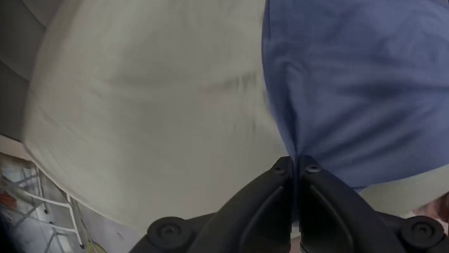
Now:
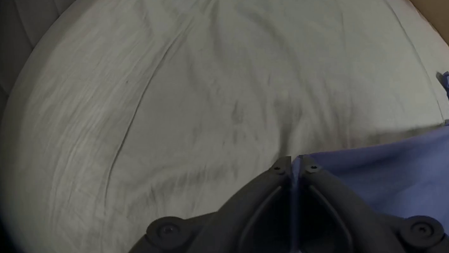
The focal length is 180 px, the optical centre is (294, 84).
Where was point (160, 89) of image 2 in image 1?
out of view
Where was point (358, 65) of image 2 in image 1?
out of view
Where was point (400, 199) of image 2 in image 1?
[390, 15]
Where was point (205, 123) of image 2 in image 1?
out of view
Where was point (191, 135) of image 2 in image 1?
out of view
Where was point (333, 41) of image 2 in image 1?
out of view
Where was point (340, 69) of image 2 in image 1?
out of view
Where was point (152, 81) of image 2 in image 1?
out of view
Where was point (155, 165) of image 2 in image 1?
out of view
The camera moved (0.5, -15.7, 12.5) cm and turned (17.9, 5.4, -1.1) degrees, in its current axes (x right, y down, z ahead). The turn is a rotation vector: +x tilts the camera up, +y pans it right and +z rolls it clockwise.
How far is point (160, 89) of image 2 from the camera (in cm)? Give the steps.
Match in image 1: out of view, so can't triangulate
Depth ≈ 18.0 cm
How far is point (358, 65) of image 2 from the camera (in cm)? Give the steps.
Match in image 1: out of view, so can't triangulate
Depth ≈ 29.1 cm
